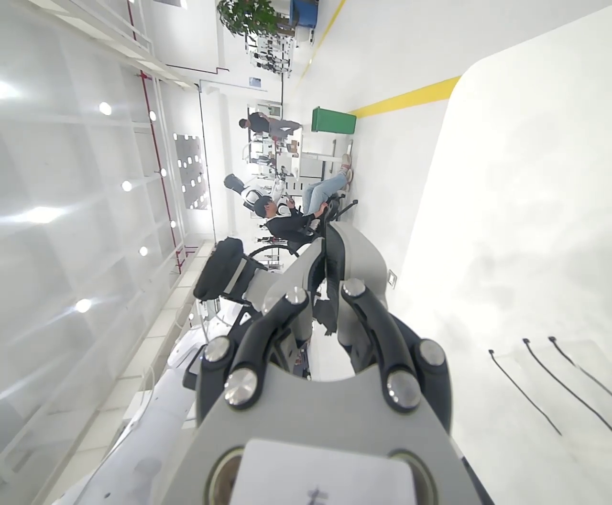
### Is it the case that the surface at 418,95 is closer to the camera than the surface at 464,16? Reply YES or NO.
NO

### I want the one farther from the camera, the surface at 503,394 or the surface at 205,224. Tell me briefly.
The surface at 205,224 lies farther out.

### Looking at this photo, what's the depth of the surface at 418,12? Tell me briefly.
Looks like 1.48 m.

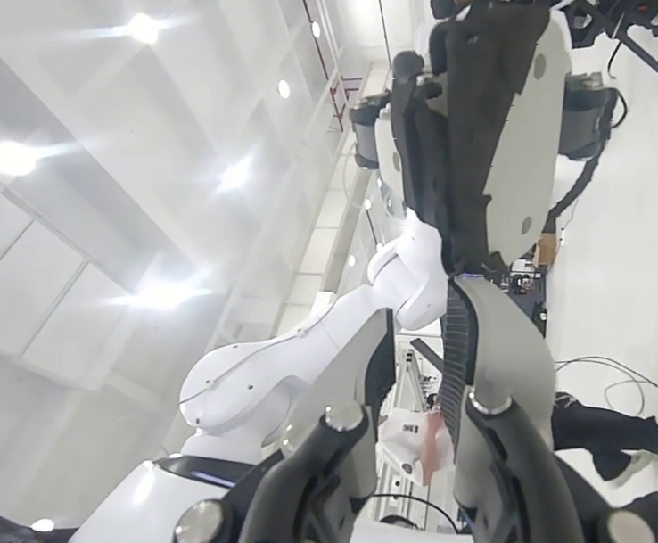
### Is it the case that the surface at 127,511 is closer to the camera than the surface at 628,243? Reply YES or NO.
YES

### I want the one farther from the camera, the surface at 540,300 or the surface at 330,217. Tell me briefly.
The surface at 330,217 lies farther out.

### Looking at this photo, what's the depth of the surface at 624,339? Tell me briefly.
Looks like 2.10 m.

